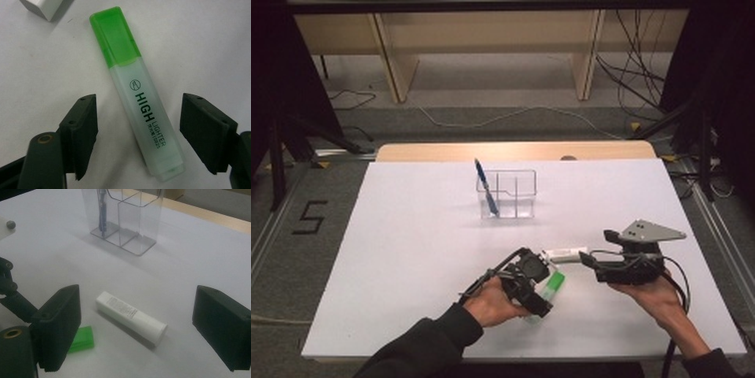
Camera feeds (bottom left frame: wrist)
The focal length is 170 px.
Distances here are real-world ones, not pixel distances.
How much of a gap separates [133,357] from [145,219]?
0.185 meters

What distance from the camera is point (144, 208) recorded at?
9.15 inches

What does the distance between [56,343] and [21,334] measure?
0.044 feet

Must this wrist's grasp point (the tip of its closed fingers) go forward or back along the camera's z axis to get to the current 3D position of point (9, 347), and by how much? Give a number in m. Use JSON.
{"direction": "back", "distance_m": 0.058}

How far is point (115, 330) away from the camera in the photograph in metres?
0.204

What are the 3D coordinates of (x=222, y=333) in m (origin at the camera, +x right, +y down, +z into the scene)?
(0.044, 0.022, 0.077)

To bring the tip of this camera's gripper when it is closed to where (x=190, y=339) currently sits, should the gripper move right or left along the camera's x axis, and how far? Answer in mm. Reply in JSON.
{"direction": "right", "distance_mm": 68}

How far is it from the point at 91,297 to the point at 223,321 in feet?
0.605

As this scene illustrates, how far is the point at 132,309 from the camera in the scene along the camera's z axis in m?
0.197

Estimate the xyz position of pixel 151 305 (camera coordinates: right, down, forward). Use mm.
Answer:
(34, 29, 228)

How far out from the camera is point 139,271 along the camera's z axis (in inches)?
10.69

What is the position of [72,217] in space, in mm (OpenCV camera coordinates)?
(-123, -154, 392)

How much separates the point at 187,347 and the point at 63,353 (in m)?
0.158

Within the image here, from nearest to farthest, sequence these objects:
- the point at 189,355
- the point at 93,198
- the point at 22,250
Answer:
the point at 189,355, the point at 93,198, the point at 22,250

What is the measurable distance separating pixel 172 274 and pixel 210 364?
0.434 ft

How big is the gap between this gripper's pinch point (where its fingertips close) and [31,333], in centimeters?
6.5

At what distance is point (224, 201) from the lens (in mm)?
1987

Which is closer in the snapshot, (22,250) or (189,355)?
(189,355)

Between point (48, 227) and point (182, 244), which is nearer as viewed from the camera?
point (182, 244)

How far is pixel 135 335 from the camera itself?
0.200 m

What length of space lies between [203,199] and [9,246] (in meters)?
2.245

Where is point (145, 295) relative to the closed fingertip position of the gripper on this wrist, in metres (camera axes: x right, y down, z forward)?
(0.022, 0.009, 0.128)

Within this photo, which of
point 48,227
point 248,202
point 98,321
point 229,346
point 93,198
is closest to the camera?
point 229,346

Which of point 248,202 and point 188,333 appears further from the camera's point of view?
point 248,202

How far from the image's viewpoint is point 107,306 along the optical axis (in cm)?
20.4

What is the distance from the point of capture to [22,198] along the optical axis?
461 mm

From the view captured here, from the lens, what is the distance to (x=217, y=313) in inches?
3.16
